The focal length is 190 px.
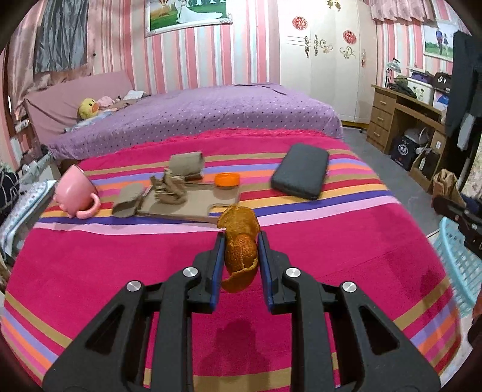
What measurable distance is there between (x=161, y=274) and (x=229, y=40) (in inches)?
117.37

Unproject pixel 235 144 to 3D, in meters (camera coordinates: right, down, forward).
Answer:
(-0.011, -0.097, 0.375)

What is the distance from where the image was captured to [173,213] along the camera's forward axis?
0.244m

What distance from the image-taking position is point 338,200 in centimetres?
25.2

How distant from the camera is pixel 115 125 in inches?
35.70

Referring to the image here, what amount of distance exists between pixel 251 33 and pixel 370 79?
6.179ft

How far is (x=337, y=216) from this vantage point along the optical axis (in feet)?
0.743

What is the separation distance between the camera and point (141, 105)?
1442mm

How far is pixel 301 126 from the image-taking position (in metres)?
0.940

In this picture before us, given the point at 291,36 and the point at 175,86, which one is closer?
the point at 291,36

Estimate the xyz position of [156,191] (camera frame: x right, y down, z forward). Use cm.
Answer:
(-12.2, -0.1, 24.8)

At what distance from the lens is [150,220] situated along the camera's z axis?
0.766 ft

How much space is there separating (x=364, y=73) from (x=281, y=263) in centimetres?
301.5

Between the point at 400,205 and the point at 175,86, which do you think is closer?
the point at 400,205

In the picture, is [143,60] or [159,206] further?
[143,60]

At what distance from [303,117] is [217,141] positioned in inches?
28.53

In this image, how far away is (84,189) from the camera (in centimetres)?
22.8

